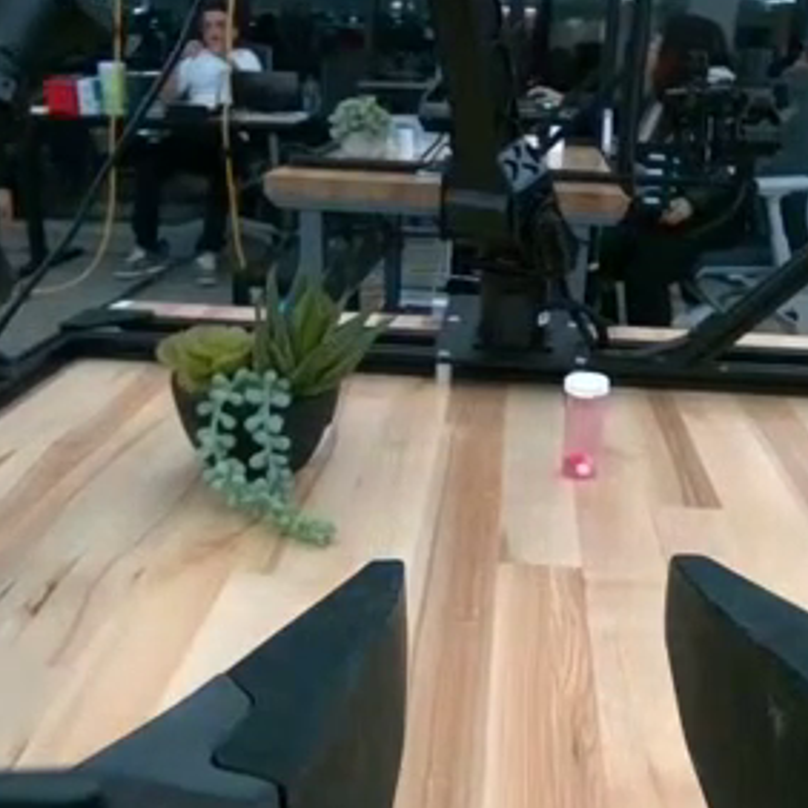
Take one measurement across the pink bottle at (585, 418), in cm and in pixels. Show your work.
Physical size ≈ 6.6 cm
Opposite edges: (583, 477), (587, 374)
Size in pixels = √((587 − 583)² + (477 − 374)²) = 103 px
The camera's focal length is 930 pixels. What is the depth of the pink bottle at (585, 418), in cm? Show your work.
Distance = focal length × physical size ÷ size in pixels = 930 × 6.6 ÷ 103 = 59.6 cm
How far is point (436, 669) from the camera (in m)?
0.396
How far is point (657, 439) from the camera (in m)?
0.648
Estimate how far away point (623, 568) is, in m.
0.482
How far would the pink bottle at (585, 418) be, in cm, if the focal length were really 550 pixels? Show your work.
Distance = focal length × physical size ÷ size in pixels = 550 × 6.6 ÷ 103 = 35.2 cm
